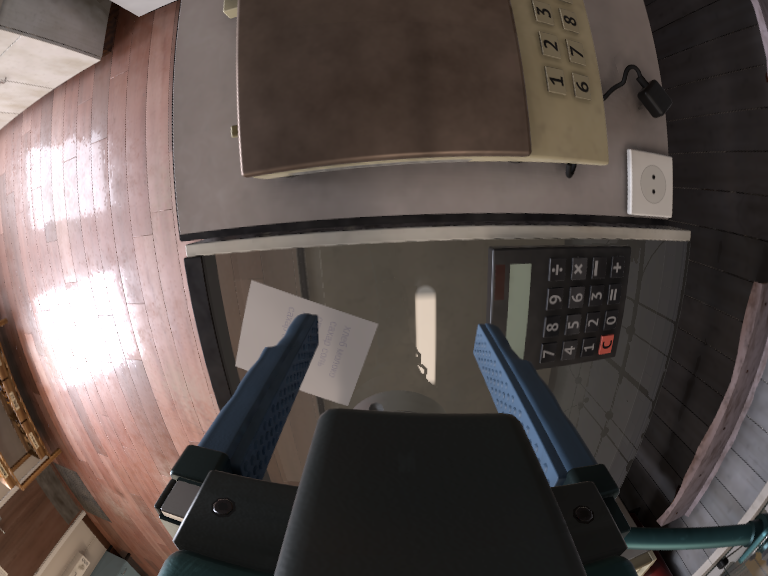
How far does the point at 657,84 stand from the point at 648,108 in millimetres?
36

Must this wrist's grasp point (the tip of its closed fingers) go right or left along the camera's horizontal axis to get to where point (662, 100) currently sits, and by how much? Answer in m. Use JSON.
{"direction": "right", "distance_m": 0.330}

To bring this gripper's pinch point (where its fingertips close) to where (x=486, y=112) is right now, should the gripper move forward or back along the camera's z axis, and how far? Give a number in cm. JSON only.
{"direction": "forward", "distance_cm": 8.3}

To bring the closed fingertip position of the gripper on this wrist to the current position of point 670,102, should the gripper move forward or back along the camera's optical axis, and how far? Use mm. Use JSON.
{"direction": "forward", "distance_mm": 100}

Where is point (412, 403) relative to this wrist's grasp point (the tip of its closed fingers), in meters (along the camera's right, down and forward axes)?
(0.028, 0.116, 0.225)

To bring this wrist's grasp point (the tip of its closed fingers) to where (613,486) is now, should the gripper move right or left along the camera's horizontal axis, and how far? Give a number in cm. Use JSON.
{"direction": "right", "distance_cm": 5.0}

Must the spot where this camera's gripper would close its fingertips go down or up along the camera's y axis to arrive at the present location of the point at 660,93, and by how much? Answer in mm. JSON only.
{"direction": "up", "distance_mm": 259}

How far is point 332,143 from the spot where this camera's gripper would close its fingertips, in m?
0.177

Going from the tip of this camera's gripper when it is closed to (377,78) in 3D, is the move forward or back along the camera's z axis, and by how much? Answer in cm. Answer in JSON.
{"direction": "forward", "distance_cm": 7.8}

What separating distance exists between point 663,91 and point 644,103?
0.110 feet

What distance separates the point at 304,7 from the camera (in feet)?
0.738

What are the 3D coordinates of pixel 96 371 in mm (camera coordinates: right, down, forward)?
(-1810, 526, 1556)

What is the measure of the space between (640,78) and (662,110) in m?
0.047

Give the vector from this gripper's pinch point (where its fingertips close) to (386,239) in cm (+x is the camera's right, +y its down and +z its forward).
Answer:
(-0.4, -7.6, 20.4)

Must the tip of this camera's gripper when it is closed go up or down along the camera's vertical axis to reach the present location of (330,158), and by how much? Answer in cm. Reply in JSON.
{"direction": "up", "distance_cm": 13.0}

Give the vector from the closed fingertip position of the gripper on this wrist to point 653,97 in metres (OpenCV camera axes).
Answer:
(0.315, -0.250, 0.102)

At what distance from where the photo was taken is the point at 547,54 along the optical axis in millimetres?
249

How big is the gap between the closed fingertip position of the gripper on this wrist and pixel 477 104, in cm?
20.7

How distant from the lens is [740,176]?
55.9cm

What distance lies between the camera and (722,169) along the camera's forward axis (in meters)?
0.628
